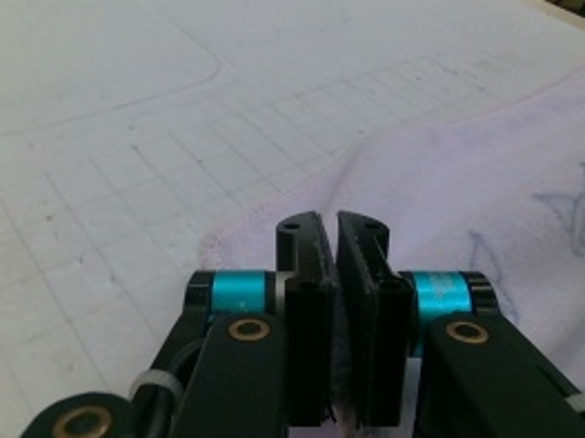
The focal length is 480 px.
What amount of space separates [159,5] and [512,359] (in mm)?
334

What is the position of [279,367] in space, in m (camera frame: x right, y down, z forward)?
(-0.002, 0.020, 0.064)

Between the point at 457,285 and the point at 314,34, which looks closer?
the point at 457,285

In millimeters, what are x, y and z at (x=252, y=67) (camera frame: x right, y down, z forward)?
(-24, -89, 287)

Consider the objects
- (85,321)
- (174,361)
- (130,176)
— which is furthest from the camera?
(130,176)

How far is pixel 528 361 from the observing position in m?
0.07

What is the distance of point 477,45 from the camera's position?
36.7cm

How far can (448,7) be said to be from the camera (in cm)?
41.6

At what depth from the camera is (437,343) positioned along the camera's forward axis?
7.1 centimetres

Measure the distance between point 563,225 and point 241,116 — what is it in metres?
0.15

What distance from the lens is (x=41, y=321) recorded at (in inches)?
5.88

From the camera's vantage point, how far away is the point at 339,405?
0.09 meters

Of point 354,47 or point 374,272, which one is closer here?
point 374,272

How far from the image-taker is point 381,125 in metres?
0.26

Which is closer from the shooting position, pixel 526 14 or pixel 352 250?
pixel 352 250

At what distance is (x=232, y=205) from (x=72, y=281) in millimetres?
69

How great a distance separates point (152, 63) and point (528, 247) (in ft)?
0.71

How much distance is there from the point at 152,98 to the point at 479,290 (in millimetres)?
208

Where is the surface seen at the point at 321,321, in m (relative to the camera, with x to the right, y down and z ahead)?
(0.005, 0.018, 0.083)

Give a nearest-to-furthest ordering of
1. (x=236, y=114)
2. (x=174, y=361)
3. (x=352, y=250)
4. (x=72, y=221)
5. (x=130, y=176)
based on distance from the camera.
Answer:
(x=174, y=361) → (x=352, y=250) → (x=72, y=221) → (x=130, y=176) → (x=236, y=114)

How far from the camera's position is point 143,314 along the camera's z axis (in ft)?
0.52

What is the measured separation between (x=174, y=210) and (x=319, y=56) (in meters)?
0.17

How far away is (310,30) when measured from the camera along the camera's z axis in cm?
33.9
